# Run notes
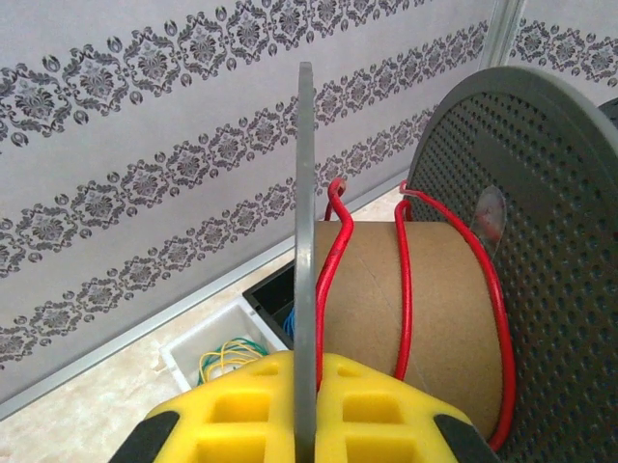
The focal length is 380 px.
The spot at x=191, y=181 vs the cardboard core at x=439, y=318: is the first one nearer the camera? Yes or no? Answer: No
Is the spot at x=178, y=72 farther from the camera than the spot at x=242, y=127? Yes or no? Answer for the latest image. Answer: No
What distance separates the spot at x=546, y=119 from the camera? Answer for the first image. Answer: The depth is 93 mm.
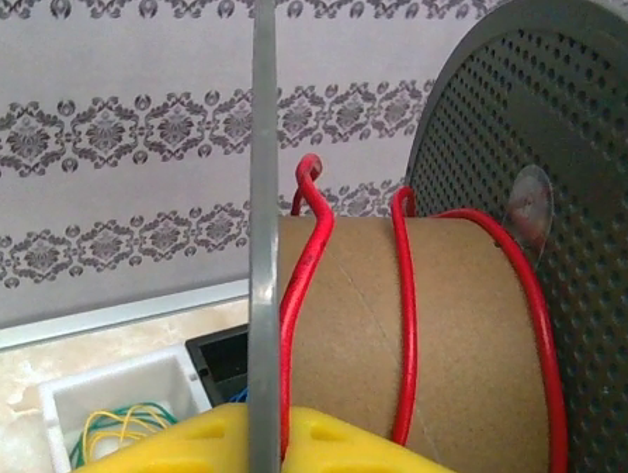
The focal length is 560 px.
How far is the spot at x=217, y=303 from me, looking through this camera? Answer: The spot at x=217, y=303 sits about 622 mm away.
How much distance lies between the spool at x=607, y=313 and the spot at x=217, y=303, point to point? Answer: Straight line: 551 mm.
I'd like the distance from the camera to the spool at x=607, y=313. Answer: Estimated at 99 mm.
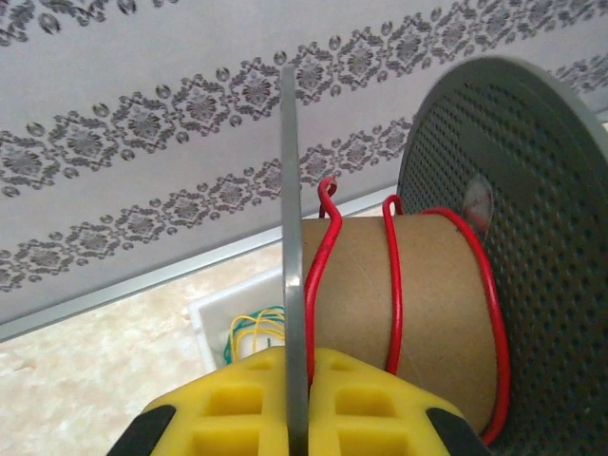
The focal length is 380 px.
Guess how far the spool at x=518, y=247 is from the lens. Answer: Close to 100 mm.
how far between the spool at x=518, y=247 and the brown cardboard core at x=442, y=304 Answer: Just about 26 mm.
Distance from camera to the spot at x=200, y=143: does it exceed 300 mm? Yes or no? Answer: Yes
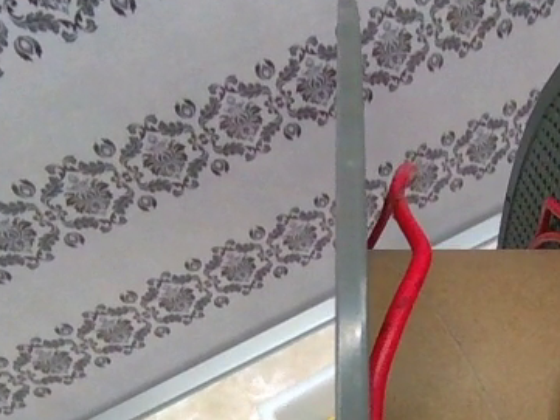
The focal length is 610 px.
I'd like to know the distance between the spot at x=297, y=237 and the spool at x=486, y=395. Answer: About 430 mm, straight-line.
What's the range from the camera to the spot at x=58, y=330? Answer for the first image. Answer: It's about 520 mm away.
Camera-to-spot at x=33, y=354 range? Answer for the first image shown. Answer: The depth is 515 mm.
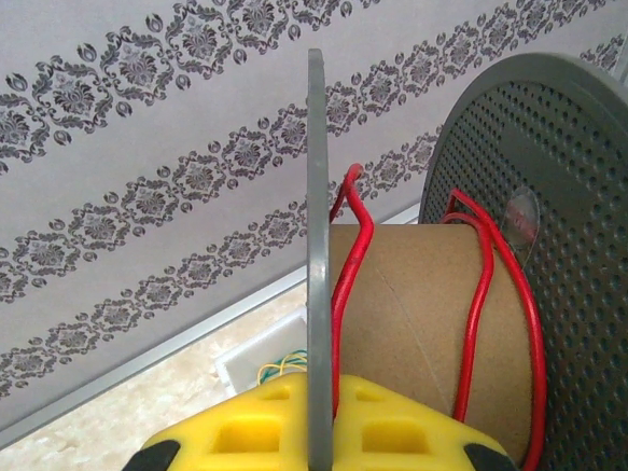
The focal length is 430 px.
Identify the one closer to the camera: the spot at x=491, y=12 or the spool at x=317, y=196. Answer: The spool at x=317, y=196 is closest.
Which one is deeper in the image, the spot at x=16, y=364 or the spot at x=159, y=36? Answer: My answer is the spot at x=16, y=364.
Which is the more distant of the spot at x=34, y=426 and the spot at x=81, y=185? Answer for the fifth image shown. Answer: It would be the spot at x=34, y=426.
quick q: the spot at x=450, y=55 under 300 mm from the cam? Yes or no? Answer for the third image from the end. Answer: No
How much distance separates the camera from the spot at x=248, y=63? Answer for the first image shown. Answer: About 470 mm.
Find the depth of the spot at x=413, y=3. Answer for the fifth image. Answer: Estimated at 460 mm.
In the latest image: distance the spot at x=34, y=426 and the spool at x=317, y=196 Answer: That's roughly 679 mm.
